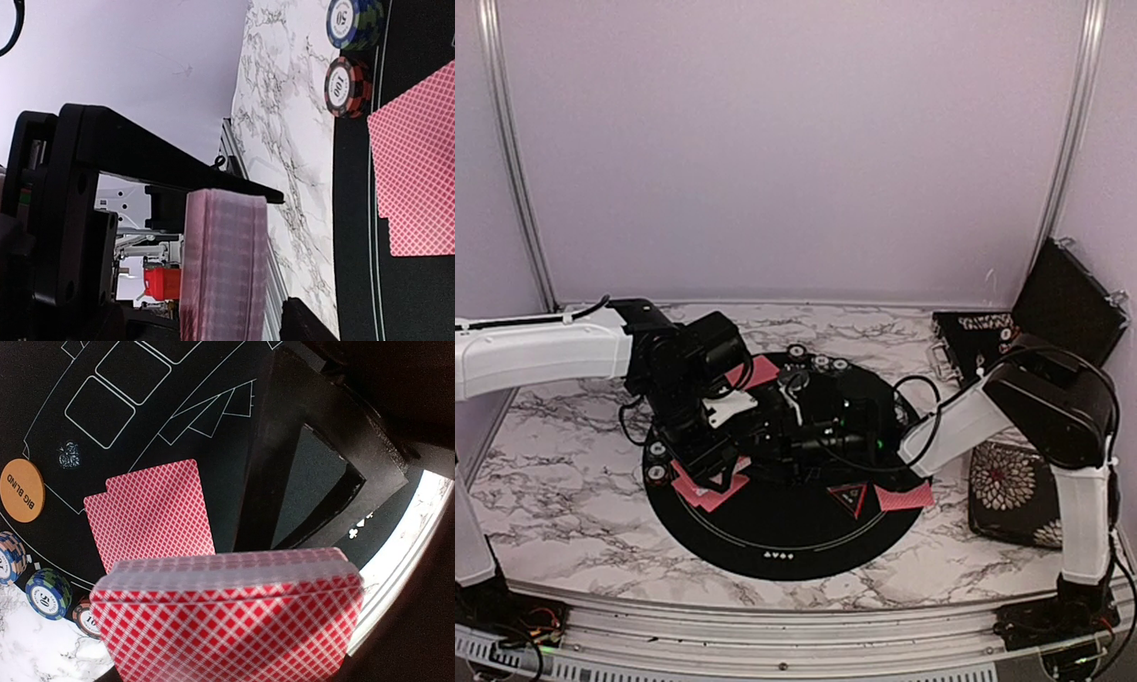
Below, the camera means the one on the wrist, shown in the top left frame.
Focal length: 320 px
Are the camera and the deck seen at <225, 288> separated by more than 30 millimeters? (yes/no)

Yes

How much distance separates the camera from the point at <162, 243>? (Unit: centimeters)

130.2 centimeters

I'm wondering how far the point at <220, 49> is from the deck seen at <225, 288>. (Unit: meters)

0.553 meters

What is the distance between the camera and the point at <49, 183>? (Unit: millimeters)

91 millimeters

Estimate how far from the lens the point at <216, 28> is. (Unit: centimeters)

53.5 centimeters

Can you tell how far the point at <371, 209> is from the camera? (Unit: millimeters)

182 millimeters

